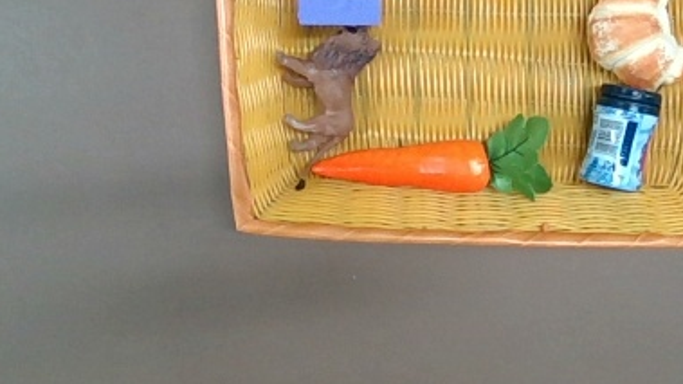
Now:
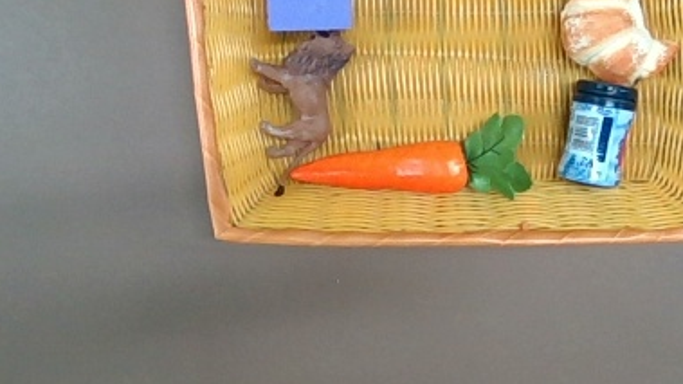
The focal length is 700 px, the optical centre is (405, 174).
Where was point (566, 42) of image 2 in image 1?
[592, 45]
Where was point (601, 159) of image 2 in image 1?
[623, 163]
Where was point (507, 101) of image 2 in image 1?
[530, 103]
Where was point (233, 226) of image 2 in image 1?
[254, 218]
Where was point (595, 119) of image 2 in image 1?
[619, 123]
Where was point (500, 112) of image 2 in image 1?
[523, 113]
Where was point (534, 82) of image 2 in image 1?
[558, 84]
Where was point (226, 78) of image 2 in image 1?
[252, 70]
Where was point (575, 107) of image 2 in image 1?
[599, 110]
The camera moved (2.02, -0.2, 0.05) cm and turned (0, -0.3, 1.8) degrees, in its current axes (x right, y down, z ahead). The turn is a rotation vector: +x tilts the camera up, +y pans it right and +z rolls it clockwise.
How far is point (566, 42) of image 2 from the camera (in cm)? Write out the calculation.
In image 1: (592, 45)
Lens distortion: small
Without the rotation = (592, 45) rotated by (0, 0.3, -1.8) degrees = (592, 39)
Shift in x = 592 - 566 = 26 px
Pixels from centre = 592 - 405 = 187 px
Depth = (focal length * move right - pixels from centre * move ahead) / shift = (700 * 2.02 - 187 * 0.05) / 26 = (1414 - 9.35) / 26 = 1404.65 / 26 = 54.0 cm
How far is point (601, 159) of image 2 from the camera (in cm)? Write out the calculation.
In image 1: (623, 163)
Lens distortion: small
Without the rotation = (623, 163) rotated by (0, 0.3, -1.8) degrees = (627, 156)
Shift in x = 627 - 601 = 26 px
Pixels from centre = 627 - 405 = 222 px
Depth = (focal length * move right - pixels from centre * move ahead) / shift = (700 * 2.02 - 222 * 0.05) / 26 = (1414 - 11.1) / 26 = 1402.9 / 26 = 54.0 cm
